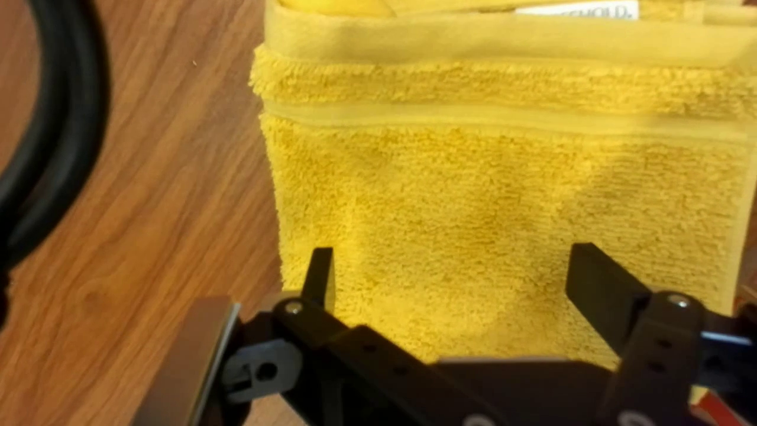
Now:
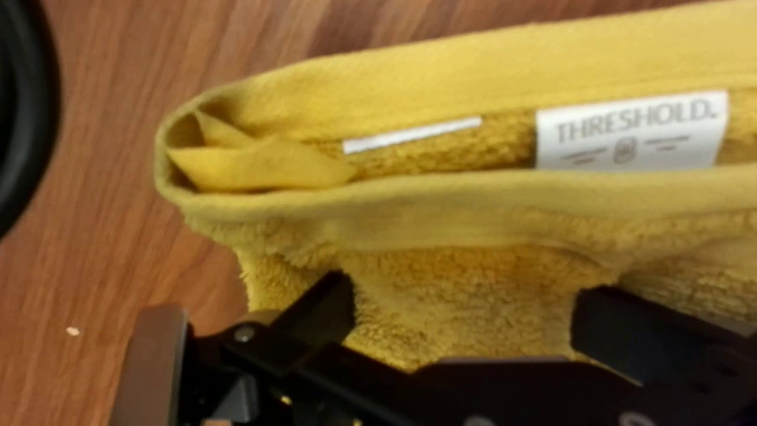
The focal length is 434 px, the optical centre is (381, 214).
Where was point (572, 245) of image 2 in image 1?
moved
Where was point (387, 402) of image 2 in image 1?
on the gripper
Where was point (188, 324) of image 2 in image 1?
on the gripper
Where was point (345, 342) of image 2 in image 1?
on the gripper
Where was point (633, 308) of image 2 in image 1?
on the gripper
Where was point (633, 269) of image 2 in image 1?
moved
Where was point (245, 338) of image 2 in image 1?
on the gripper
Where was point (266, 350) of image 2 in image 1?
on the gripper
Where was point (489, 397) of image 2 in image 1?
on the gripper
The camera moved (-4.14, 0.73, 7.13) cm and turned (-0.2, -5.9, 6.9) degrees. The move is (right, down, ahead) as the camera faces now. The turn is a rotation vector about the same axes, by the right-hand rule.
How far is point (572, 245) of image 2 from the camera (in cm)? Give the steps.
Match in image 1: it moved, so can't triangulate
Depth ≈ 12.9 cm
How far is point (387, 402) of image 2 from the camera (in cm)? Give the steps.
Match in image 1: it moves with the camera, so can't triangulate
Depth ≈ 7.8 cm
